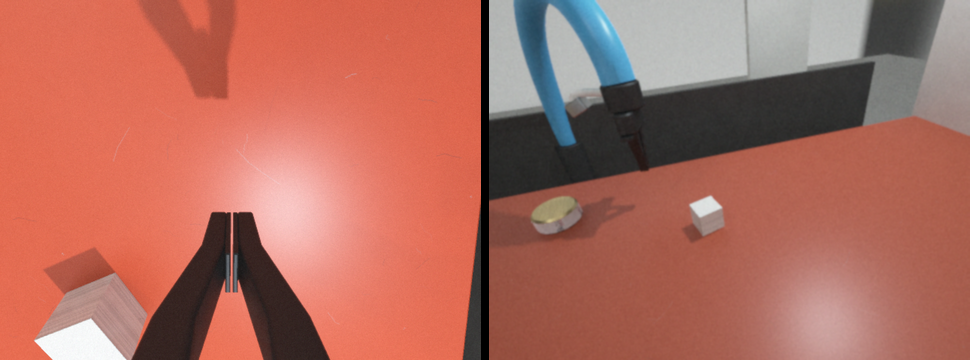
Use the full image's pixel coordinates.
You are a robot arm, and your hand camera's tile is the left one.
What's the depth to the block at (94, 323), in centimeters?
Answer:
Close to 22 centimeters.
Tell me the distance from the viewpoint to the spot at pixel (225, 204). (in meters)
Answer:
About 0.23 meters from the camera.
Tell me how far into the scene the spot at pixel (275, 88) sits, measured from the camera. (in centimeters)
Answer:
About 20 centimeters from the camera.
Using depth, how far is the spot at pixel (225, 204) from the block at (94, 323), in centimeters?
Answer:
Estimated: 11 centimeters.
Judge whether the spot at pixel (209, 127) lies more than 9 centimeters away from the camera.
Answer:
yes
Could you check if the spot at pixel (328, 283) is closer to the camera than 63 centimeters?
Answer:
yes
